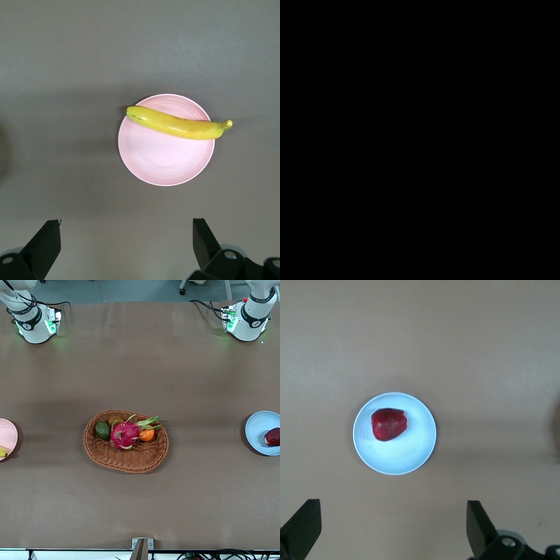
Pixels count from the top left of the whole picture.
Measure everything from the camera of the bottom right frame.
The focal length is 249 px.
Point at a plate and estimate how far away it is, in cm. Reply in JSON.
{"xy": [413, 451], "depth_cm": 61.8}
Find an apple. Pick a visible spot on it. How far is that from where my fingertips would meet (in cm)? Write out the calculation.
Where the fingertips would meet: pixel (393, 515), depth ≈ 16.4 cm
Apple: pixel (388, 424), depth ≈ 53.9 cm
Ahead = object depth - fingertip depth = 53.9 - 16.4 = 37.5 cm
Right of the fingertips ≈ -3.4 cm
Down from the fingertips ≈ -5.6 cm
Total distance = √(ahead² + right² + down²) = √(37.5² + (-3.4)² + (-5.6)²) = 38.1 cm
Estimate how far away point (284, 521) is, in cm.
63.1
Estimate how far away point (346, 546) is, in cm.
64.4
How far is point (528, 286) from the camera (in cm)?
59.6
